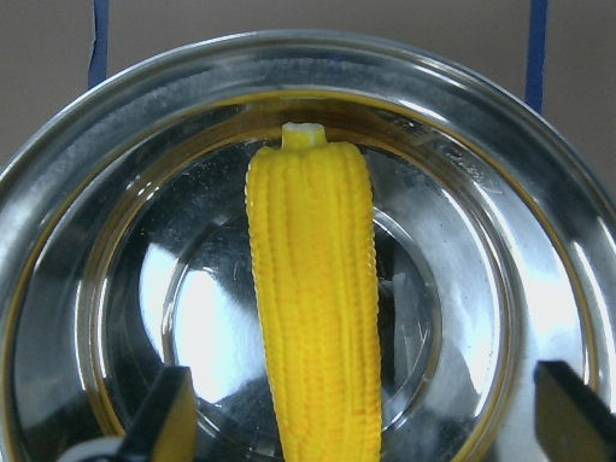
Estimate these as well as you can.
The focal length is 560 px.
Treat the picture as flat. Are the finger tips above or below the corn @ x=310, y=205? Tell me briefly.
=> The finger tips appear below the corn @ x=310, y=205 in the picture.
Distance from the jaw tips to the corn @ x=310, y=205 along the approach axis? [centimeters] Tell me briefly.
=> That'd be 5.6 cm.
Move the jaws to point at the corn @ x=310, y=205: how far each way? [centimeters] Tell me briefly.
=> 1.6 cm left and 4.0 cm up to line up with the corn @ x=310, y=205.
